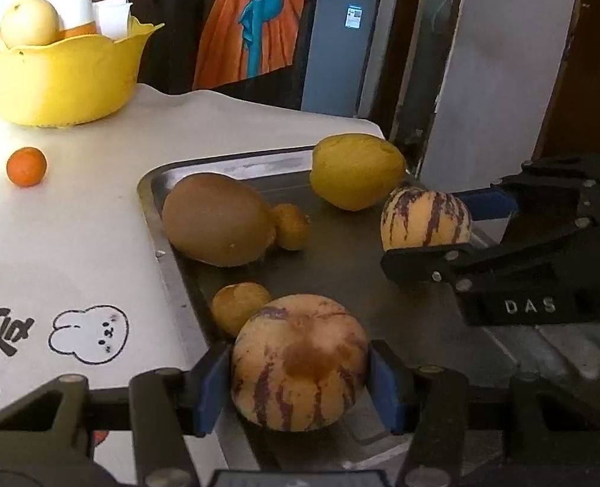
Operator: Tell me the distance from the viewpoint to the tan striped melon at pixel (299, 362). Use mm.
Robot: 135 mm or so.
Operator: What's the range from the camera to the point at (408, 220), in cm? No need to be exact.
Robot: Close to 23 cm.
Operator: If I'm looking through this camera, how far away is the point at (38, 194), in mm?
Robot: Its depth is about 287 mm.
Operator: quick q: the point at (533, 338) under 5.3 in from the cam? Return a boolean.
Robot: False
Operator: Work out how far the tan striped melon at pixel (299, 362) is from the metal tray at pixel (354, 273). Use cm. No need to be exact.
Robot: Looks like 13 cm.
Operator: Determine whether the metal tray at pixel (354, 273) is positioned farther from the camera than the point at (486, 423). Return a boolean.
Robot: True
